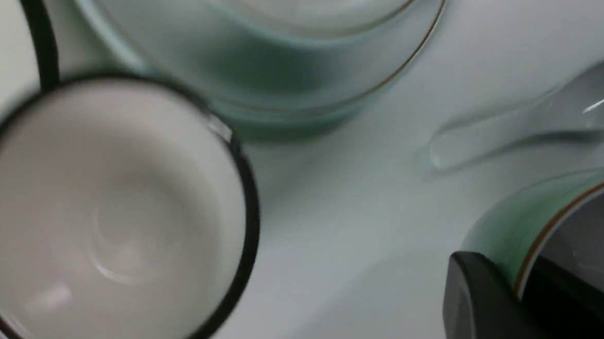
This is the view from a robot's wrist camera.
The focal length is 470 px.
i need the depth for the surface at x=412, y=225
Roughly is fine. 10 inches
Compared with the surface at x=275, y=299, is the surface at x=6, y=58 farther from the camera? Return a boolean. false
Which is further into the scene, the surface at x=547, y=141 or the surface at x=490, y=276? the surface at x=547, y=141
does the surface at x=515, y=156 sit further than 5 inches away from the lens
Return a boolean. true
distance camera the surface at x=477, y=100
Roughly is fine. 10 inches
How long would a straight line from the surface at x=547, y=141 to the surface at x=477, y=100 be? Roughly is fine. 2 inches
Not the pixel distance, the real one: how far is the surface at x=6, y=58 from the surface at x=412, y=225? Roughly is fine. 8 inches
